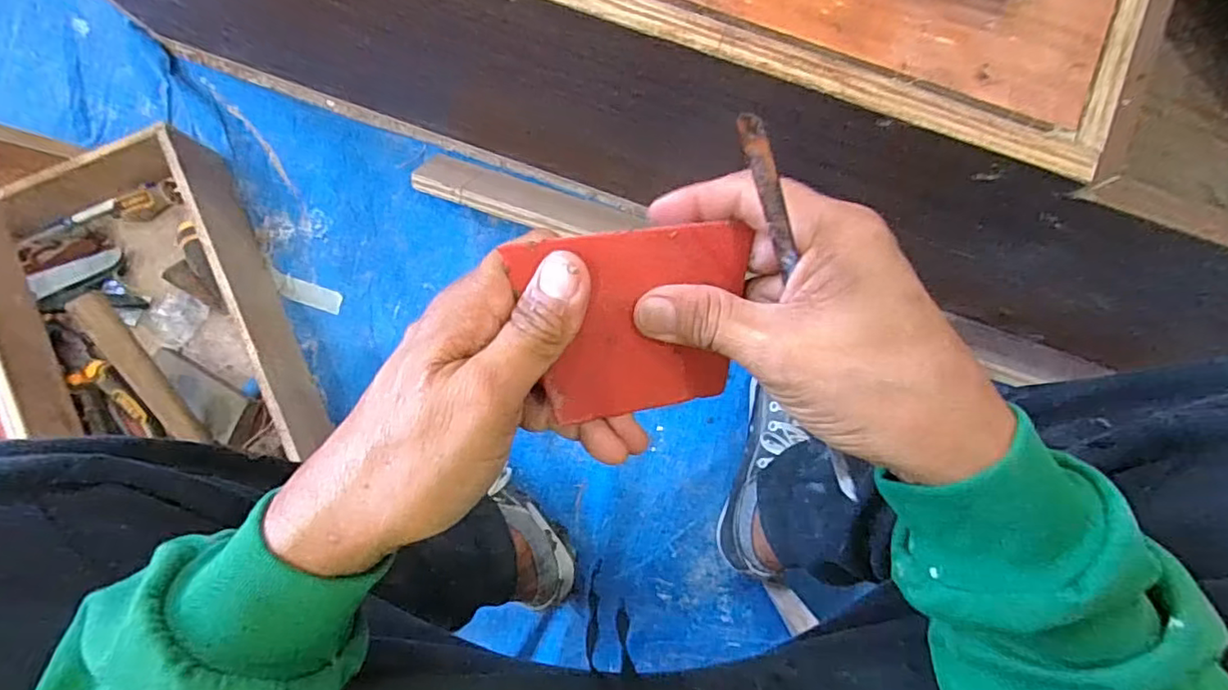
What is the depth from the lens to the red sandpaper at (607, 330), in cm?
26.3
